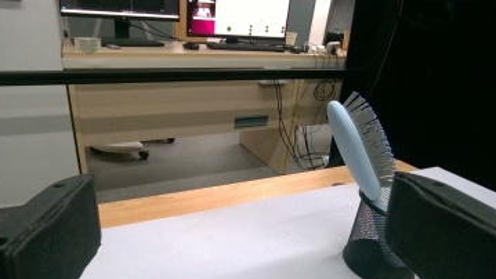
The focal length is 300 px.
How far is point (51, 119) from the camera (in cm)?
126.5
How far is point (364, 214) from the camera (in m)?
0.344
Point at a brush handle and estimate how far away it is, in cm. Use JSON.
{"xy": [344, 131], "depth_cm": 29.1}
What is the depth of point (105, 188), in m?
1.694
